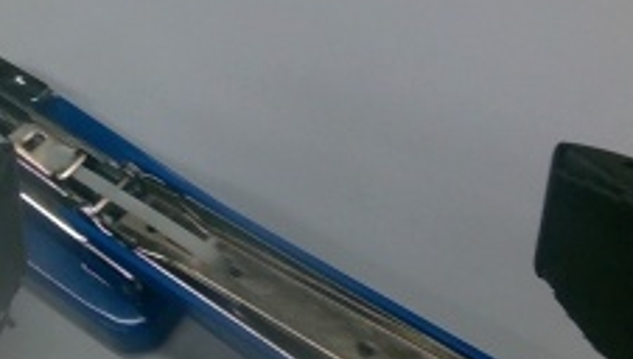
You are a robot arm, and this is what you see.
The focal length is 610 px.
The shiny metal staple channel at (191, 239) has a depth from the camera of 14.4 cm.
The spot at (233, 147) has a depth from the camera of 20.3 cm.
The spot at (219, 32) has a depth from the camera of 23.9 cm.
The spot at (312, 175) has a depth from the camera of 19.7 cm.
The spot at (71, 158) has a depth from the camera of 15.9 cm.
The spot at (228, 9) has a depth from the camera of 24.7 cm.
